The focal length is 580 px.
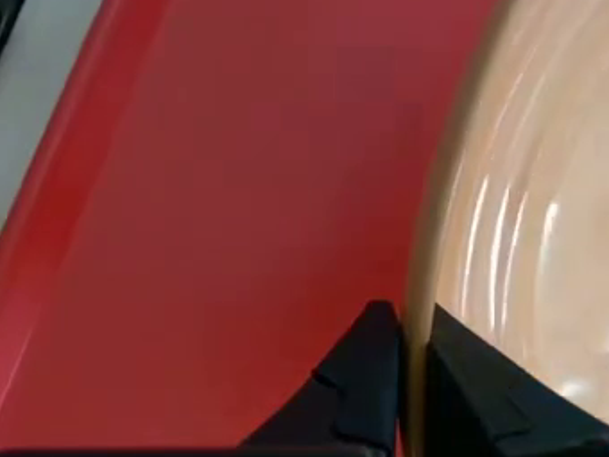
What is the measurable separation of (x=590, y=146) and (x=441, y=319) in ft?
0.20

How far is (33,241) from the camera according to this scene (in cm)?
27.2

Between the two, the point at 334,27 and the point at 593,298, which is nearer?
the point at 593,298

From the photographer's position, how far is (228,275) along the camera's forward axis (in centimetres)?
29.2

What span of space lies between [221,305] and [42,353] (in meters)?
0.09

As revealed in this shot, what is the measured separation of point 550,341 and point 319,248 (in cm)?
17.7

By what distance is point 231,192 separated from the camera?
0.977ft

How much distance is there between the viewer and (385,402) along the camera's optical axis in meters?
0.07

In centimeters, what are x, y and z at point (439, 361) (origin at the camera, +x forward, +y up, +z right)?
(7.9, -1.8, 1.9)

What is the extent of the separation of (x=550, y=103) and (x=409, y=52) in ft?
0.68

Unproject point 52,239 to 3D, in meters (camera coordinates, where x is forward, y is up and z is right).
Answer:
(0.280, -0.005, -0.116)

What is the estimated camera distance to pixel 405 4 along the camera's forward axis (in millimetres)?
318

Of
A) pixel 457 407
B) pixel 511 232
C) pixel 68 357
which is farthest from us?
pixel 68 357

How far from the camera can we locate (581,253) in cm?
12.9

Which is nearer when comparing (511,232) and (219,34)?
(511,232)

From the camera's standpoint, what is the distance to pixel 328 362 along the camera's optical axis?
0.258 feet

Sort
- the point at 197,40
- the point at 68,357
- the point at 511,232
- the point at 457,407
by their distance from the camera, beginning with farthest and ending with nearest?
1. the point at 197,40
2. the point at 68,357
3. the point at 511,232
4. the point at 457,407

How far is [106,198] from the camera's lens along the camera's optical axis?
0.29 metres

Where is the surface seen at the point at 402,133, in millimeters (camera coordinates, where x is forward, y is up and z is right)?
(309, 51, 53)

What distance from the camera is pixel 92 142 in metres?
0.29

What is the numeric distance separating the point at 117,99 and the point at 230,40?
65mm

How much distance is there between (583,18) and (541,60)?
0.01m

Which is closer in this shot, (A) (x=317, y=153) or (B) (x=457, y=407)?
(B) (x=457, y=407)
